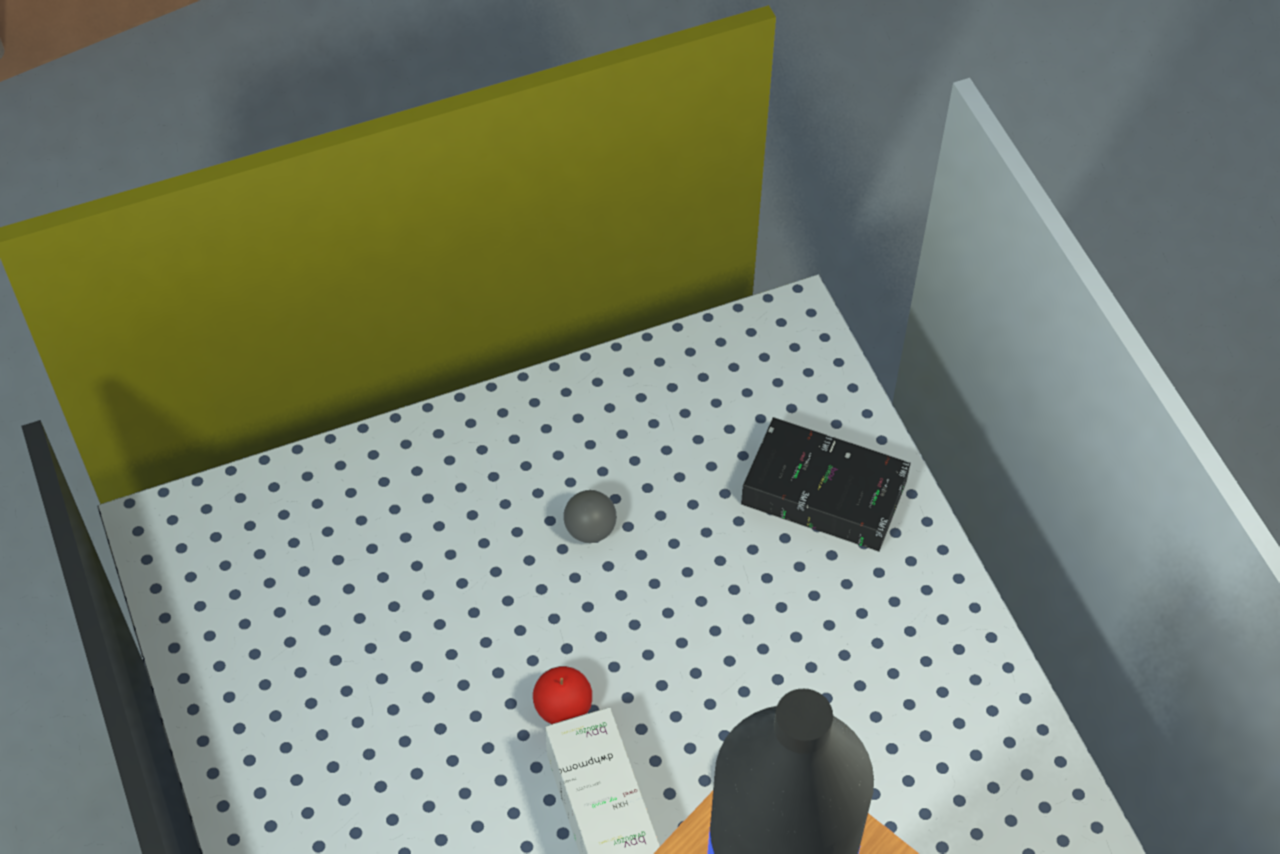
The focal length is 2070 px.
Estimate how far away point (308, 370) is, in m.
2.492
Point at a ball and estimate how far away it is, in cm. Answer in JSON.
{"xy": [590, 516], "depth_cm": 216.5}
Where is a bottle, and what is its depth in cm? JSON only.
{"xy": [791, 782], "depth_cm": 109.1}
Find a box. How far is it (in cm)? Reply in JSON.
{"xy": [825, 483], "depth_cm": 220.3}
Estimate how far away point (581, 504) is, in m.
2.169
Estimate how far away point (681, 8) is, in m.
3.493
